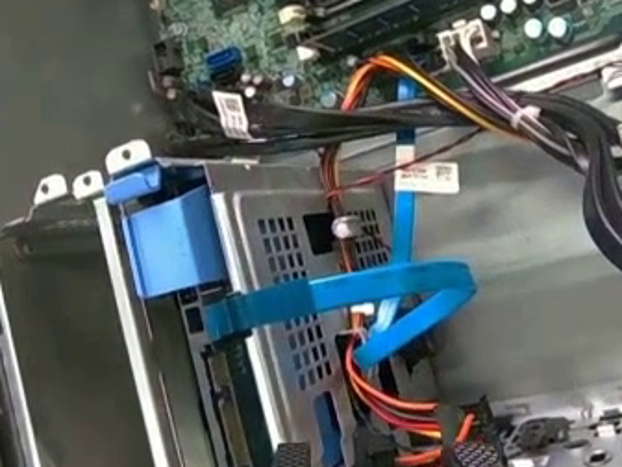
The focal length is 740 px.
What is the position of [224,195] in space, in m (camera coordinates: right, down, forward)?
(-0.027, -0.012, 0.229)

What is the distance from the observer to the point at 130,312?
0.769ft

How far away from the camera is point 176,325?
229mm

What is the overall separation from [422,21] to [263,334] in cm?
16.8

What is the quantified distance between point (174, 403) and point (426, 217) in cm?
16.6

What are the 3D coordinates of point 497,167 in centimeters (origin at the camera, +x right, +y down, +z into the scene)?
(8.6, -3.0, 33.5)

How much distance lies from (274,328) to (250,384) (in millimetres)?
19

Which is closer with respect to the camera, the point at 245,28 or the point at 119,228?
the point at 119,228

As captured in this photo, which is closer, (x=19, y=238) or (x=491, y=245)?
(x=19, y=238)

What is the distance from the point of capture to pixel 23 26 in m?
0.297

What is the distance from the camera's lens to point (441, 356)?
35.2 cm

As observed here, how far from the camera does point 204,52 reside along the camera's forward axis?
1.253 ft

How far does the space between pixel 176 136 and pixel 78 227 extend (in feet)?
0.320

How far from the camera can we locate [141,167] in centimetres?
22.9

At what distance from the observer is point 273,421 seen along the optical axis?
0.729 ft

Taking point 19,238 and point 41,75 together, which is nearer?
point 19,238

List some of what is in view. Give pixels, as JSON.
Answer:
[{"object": "drive cage", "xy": [280, 275]}, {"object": "orange cables", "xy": [378, 391]}]

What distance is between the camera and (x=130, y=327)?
0.769 feet
